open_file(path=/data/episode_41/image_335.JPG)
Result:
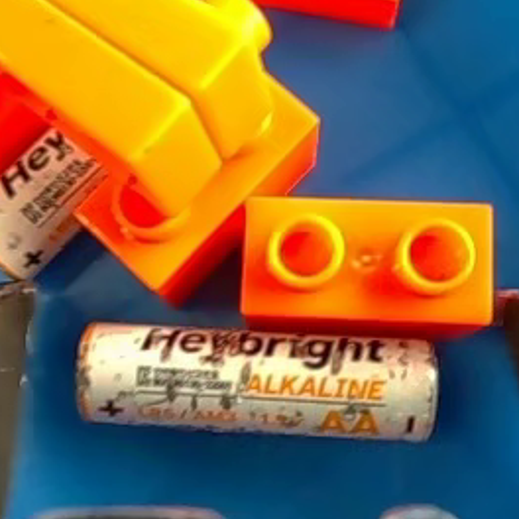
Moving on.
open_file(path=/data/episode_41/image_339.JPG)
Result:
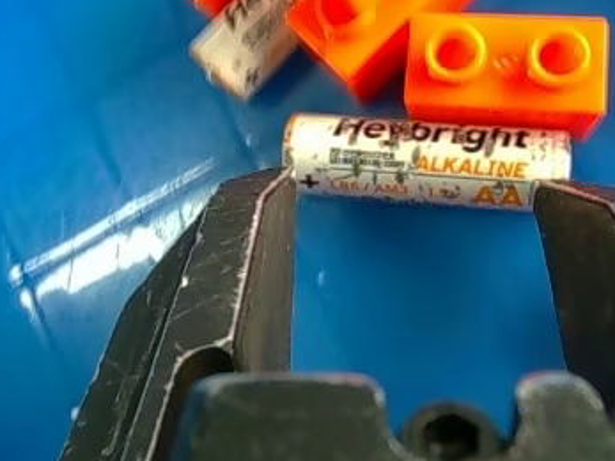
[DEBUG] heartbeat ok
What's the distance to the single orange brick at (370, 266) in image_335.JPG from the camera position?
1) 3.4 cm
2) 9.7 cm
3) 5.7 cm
2
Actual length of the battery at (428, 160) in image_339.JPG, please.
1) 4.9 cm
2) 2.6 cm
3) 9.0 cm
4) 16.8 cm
1
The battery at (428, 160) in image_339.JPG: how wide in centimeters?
1.4 cm
